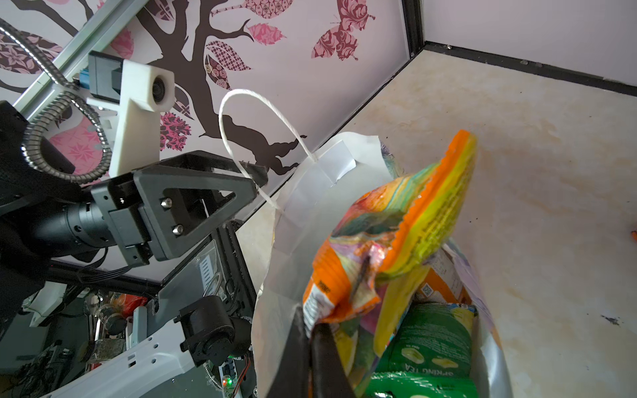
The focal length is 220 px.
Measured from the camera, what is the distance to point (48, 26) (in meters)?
0.327

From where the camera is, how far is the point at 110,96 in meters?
0.167

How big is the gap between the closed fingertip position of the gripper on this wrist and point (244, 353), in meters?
0.427

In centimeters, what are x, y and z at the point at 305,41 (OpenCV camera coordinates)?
(-0.8, -31.8, 51.5)

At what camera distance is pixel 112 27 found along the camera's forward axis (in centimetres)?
33.7

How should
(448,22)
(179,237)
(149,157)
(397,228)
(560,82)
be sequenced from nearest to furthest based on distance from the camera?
1. (397,228)
2. (179,237)
3. (149,157)
4. (560,82)
5. (448,22)

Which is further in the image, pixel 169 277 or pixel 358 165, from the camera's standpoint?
pixel 169 277

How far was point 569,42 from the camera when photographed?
396 millimetres

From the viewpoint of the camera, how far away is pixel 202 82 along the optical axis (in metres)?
0.462

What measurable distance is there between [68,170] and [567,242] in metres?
0.572

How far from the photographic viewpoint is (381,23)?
1.890 feet

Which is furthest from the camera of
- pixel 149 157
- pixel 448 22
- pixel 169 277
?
pixel 169 277

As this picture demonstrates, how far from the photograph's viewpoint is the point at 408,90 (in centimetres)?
56.4

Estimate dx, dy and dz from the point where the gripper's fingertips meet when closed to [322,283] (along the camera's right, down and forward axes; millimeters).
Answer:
(6, -19, -14)

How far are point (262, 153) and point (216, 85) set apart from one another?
0.648 feet

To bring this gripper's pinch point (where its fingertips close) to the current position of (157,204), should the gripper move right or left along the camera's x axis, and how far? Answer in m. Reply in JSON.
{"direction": "left", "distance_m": 0.108}

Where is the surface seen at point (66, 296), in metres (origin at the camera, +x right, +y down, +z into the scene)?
(-0.963, 0.403, 0.888)

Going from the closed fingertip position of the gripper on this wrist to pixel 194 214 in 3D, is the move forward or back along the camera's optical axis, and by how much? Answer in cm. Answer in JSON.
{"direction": "forward", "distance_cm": 10.1}

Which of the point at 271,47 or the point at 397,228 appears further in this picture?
the point at 271,47

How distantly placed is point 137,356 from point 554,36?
2.772 ft

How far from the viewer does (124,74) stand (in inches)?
6.33

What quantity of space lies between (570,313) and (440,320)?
202mm

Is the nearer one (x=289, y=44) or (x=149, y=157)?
(x=149, y=157)

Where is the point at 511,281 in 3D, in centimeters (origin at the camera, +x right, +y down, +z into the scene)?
(28.2, 12.1, 31.1)

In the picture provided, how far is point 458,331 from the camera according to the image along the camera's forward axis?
0.204m

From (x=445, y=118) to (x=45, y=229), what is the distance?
2.015ft

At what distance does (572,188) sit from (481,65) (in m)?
0.305
